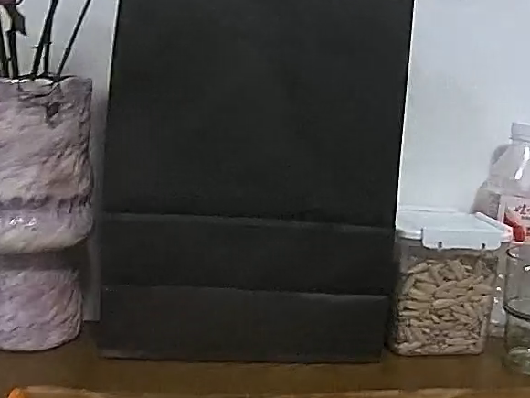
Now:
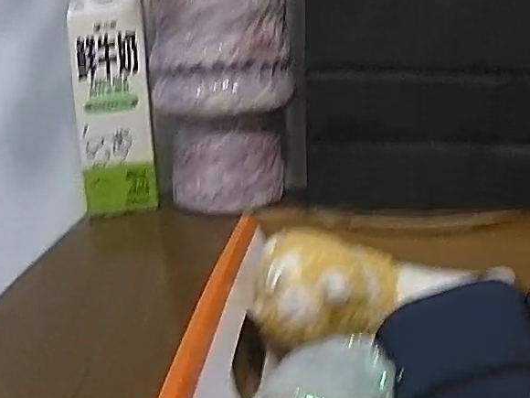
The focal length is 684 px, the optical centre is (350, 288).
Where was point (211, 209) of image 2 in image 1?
[6, 345]
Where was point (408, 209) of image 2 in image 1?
[203, 355]
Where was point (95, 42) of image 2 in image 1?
out of view
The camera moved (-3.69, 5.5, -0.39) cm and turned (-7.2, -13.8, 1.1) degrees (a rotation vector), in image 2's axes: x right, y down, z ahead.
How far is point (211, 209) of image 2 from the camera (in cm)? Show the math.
In image 1: (6, 345)
Lens distortion: too large to triangulate
Estimated depth ≈ 63.1 cm
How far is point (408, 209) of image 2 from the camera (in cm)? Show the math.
In image 1: (203, 355)
Lens distortion: small
With the camera's turn undone = (203, 355) rotated by (7.2, 13.8, -1.1) degrees = (371, 269)
Shift in y = 269 − 209 = 60 px
Pixels from centre = 269 − 288 = -19 px
Depth = (focal length × move down − pixels from centre × move ahead) ÷ shift = (684 × 5.5 − (-19) × (-0.39)) ÷ 60 = (3762 − 7.41) ÷ 60 = 3754.59 ÷ 60 = 62.6 cm
